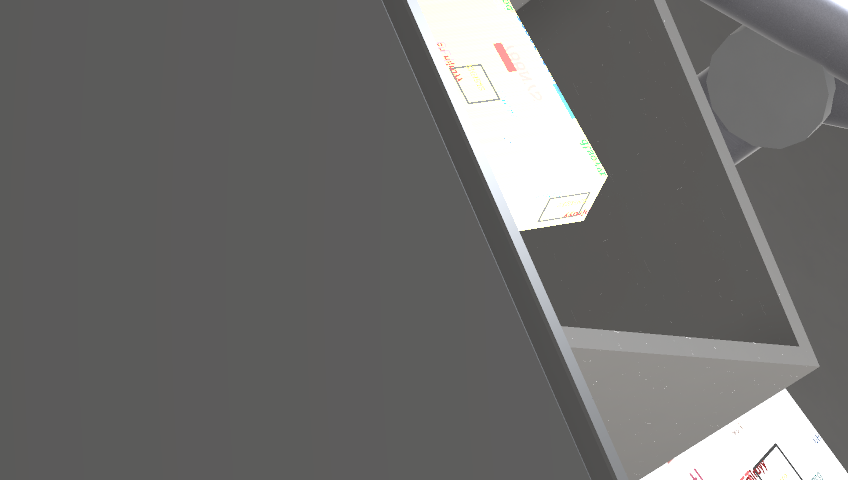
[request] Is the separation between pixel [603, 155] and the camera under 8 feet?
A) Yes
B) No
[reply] A) Yes
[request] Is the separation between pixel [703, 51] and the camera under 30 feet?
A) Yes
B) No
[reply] A) Yes
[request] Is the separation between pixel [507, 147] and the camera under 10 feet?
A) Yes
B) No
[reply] A) Yes
